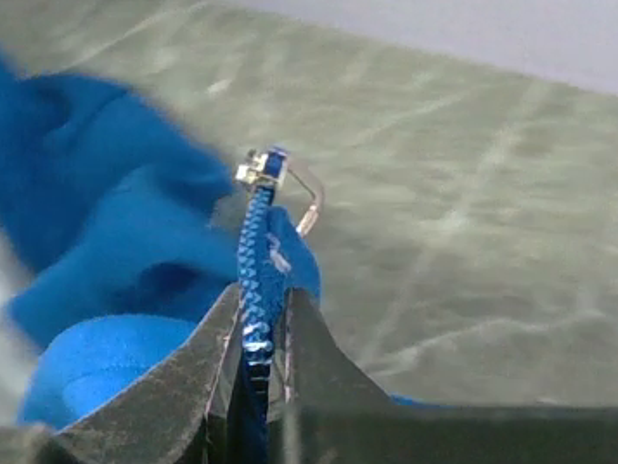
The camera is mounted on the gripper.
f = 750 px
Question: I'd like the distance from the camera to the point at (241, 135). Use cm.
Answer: 65.5 centimetres.

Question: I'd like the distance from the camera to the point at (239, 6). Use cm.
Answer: 71.4 centimetres.

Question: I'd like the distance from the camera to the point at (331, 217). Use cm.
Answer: 61.7 centimetres.

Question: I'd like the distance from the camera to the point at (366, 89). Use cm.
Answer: 66.3 centimetres.

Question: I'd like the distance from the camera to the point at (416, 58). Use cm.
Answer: 67.2 centimetres.

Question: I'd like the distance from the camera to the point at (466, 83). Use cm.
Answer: 65.6 centimetres.

